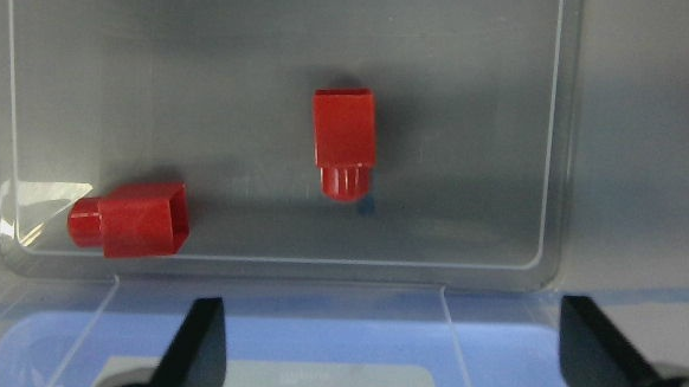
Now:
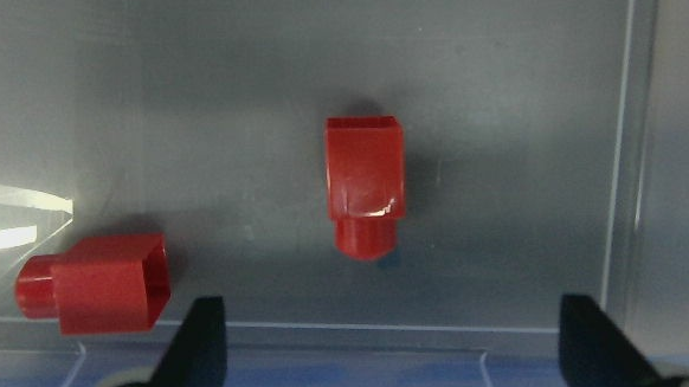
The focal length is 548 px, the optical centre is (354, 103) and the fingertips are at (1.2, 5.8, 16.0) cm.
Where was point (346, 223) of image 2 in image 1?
[330, 170]
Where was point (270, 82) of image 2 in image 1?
[269, 60]
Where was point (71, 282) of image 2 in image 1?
[114, 216]
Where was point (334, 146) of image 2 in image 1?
[320, 109]
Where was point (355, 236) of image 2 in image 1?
[338, 181]
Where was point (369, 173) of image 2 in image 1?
[348, 131]
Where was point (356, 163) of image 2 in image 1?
[338, 124]
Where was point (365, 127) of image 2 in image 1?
[345, 95]
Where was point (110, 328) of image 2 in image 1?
[144, 253]
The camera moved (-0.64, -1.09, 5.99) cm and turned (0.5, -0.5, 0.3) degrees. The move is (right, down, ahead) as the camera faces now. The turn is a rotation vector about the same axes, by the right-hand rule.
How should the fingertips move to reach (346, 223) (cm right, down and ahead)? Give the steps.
In image 1: (330, 170)
Lens distortion: small
With the camera's turn undone = (330, 170) rotated by (-0.5, 0.5, -0.3) degrees = (335, 175)
Shift in y = 175 - 223 = -48 px
Pixels from centre = 175 - 103 = 72 px
Depth = (focal length * move down - pixels from centre * move ahead) / shift = (548 * (-1.09) - 72 * 5.99) / (-48) = (-597.32 - 431.28) / (-48) = -1028.6 / (-48) = 21.4 cm
Right of the camera = (x - centre x) * depth / focal length = (346 - 354) * 21.4 / 548 = -0.3 cm
Down from the camera = (y - centre y) * depth / focal length = (223 - 103) * 21.4 / 548 = 4.7 cm
Offset = (right, down, depth) - fingertips = (-0.3, 4.7, 21.4) - (1.2, 5.8, 16.0) = (-1.5, -1.1, 5.4) cm
Between the fingers? no
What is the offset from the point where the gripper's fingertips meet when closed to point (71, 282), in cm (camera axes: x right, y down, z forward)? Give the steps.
In image 1: (114, 216)
Lens distortion: small
With the camera's turn undone = (114, 216) rotated by (-0.5, 0.5, -0.3) degrees = (120, 222)
Shift in y = 222 - 282 = -60 px
Pixels from centre = 222 - 103 = 119 px
Depth = (focal length * move down - pixels from centre * move ahead) / shift = (548 * (-1.09) - 119 * 5.99) / (-60) = (-597.32 - 712.81) / (-60) = -1310.13 / (-60) = 21.8 cm
Right of the camera = (x - centre x) * depth / focal length = (71 - 354) * 21.8 / 548 = -11.3 cm
Down from the camera = (y - centre y) * depth / focal length = (282 - 103) * 21.8 / 548 = 7.1 cm
Offset = (right, down, depth) - fingertips = (-11.3, 7.1, 21.8) - (1.2, 5.8, 16.0) = (-12.5, 1.3, 5.8) cm
Between the fingers? no
